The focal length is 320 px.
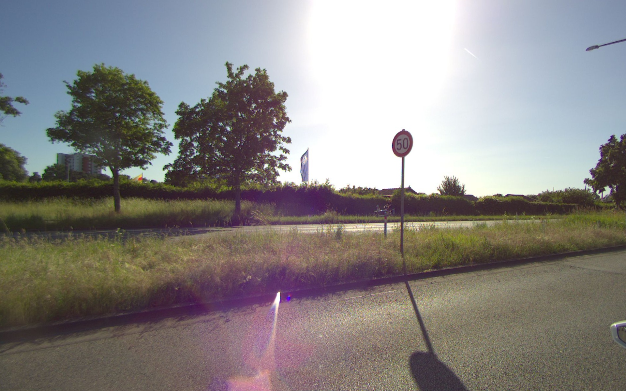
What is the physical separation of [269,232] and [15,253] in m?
4.67

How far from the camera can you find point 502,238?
29.3 feet

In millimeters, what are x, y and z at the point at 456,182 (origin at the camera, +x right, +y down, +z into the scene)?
(20857, -2106, 47537)

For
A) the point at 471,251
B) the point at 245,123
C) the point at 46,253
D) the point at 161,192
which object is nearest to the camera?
the point at 46,253

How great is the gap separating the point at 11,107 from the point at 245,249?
27.6m

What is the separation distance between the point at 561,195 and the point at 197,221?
71.3m

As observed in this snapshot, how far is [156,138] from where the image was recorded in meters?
22.6

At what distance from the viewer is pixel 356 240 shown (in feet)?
25.7

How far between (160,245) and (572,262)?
393 inches

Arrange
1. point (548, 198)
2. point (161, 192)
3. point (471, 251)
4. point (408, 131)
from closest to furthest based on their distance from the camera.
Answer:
1. point (408, 131)
2. point (471, 251)
3. point (161, 192)
4. point (548, 198)

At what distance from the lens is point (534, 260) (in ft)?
26.7

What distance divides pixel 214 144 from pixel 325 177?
11644 mm

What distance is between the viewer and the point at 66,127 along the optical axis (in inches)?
803

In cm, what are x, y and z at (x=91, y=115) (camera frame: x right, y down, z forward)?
(-1401, -496, 2004)

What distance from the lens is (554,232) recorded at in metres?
10.6

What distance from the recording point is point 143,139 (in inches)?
872

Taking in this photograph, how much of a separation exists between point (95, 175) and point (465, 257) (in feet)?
122

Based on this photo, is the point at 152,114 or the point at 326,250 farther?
the point at 152,114

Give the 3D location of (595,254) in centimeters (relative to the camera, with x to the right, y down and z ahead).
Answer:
(820, 160, 938)

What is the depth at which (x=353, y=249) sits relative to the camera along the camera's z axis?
255 inches

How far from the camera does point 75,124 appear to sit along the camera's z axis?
763 inches

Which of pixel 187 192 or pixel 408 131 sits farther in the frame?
pixel 187 192
